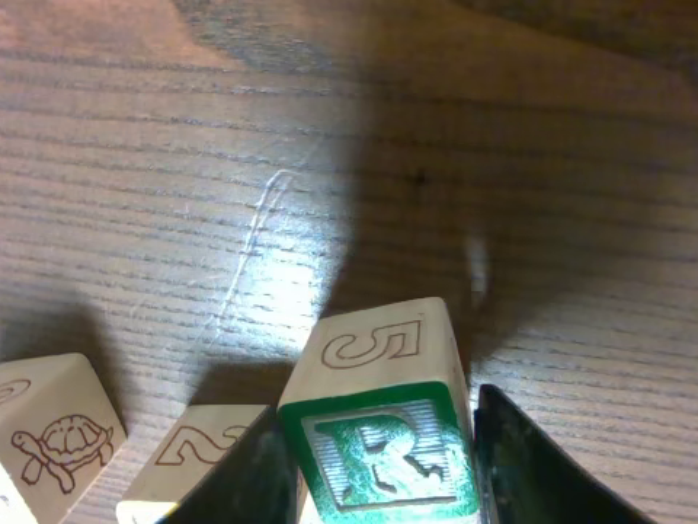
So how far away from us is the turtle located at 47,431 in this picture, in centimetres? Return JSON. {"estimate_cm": 10.9}
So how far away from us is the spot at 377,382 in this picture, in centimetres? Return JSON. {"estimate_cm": 7.7}
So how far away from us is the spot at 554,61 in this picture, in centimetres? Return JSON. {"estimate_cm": 8.1}
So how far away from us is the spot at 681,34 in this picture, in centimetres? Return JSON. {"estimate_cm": 7.6}
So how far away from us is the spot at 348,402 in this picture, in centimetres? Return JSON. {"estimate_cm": 7.7}
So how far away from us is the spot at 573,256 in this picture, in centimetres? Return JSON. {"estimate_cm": 9.3}
